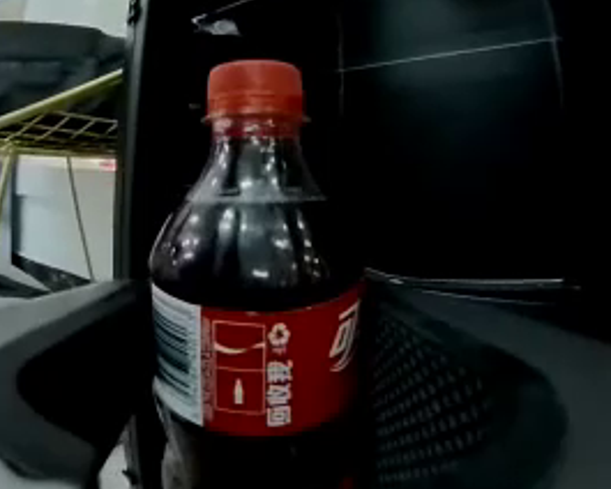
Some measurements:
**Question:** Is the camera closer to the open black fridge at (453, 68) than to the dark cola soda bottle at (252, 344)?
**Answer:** no

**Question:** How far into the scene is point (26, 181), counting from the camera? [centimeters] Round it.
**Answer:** about 89 cm

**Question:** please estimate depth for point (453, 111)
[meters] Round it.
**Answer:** about 0.40 m

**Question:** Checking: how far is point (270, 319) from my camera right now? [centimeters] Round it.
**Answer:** about 8 cm

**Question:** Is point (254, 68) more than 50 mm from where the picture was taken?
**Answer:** yes

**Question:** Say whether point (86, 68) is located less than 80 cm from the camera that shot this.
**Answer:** yes

